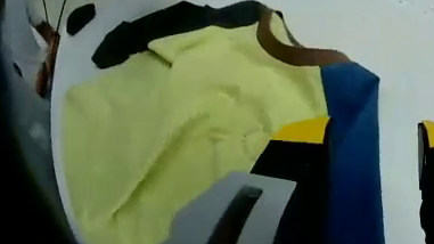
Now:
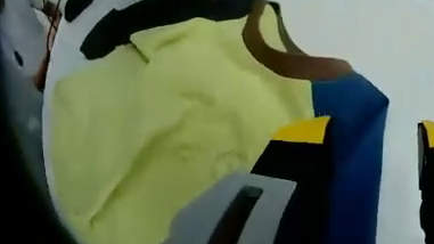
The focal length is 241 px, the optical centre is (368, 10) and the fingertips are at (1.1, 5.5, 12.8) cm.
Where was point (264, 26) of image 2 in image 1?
[274, 28]
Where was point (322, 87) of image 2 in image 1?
[328, 71]
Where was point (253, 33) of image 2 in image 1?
[265, 33]
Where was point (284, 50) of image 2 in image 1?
[293, 47]
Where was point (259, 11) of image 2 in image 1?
[267, 17]
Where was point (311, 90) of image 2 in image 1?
[320, 73]
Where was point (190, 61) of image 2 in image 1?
[210, 62]
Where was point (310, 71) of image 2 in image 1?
[316, 60]
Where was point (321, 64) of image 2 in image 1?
[323, 54]
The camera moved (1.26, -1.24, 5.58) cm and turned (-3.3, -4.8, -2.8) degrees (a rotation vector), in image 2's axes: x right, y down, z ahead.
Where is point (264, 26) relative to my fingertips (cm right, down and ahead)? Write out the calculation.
Match in image 1: (274, 28)
Lens distortion: small
With the camera's turn undone = (274, 28) rotated by (3.3, 4.8, 2.8) degrees = (296, 10)
Parallax in x = 296 - 264 = 32 px
Pixels from centre = 296 - 368 = -72 px
Depth = (focal length × move right - pixels from centre × move ahead) / parallax = (241 × 1.26 - (-72) × 5.58) / 32 = (303.66 - (-401.76)) / 32 = 705.42 / 32 = 22.0 cm
Right of the camera ≈ -10.2 cm
Down from the camera ≈ 1.6 cm
From the fingertips = (right, down, depth) - fingertips = (-10.2, 1.6, 22.0) - (1.1, 5.5, 12.8) = (-11.3, -3.9, 9.2) cm
Is that point where the fingertips would close? no
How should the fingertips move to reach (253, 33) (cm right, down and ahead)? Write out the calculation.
Match in image 1: (265, 33)
Lens distortion: noticeable, but triangulation still works here
With the camera's turn undone = (265, 33) rotated by (3.3, 4.8, 2.8) degrees = (288, 14)
Parallax in x = 288 - 253 = 35 px
Pixels from centre = 288 - 368 = -80 px
Depth = (focal length × move right - pixels from centre × move ahead) / parallax = (241 × 1.26 - (-80) × 5.58) / 35 = (303.66 - (-446.4)) / 35 = 750.06 / 35 = 21.4 cm
Right of the camera ≈ -11.2 cm
Down from the camera ≈ 2.3 cm
From the fingertips = (right, down, depth) - fingertips = (-11.2, 2.3, 21.4) - (1.1, 5.5, 12.8) = (-12.3, -3.2, 8.6) cm
Is that point where the fingertips would close? no
